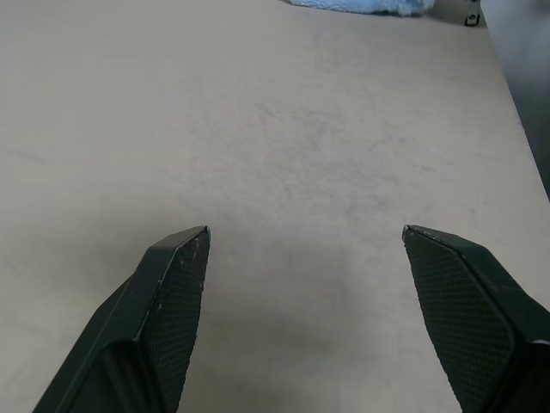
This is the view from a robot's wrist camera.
How far away does the surface at column 494, row 202 sit from the point where this was shot, in centimeters? Leave out the unit.
Answer:
18.3
Let me know the depth of the surface at column 473, row 329. Report lengths in centimeters. Leave out the unit.
Answer:
6.8
Between the surface at column 473, row 329 and the surface at column 291, row 320, what's the distance, in centimeters? Leave out the unit.
Answer:
7.2
Tell me how far into the scene the surface at column 221, row 144 sits, measured from the camera. Report lengths in centimeters. Leave out the unit.
Answer:
20.2
